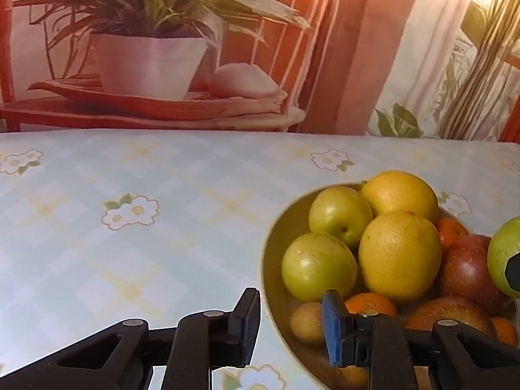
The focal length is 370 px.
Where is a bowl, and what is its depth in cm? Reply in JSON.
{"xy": [292, 222], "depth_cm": 25.5}
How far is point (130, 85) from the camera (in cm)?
39.6
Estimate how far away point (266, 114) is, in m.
0.474
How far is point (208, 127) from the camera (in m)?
0.458
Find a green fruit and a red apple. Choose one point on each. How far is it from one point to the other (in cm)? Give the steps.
Green fruit: pixel (319, 263), depth ≈ 20.9 cm
Red apple: pixel (463, 278), depth ≈ 21.1 cm
Offset across the image ≈ 9.4 cm
Depth offset = 21.1 - 20.9 = 0.2 cm
Straight-line distance = sqrt(offset across the image^2 + depth offset^2) = sqrt(9.4^2 + 0.2^2) = 9.4 cm
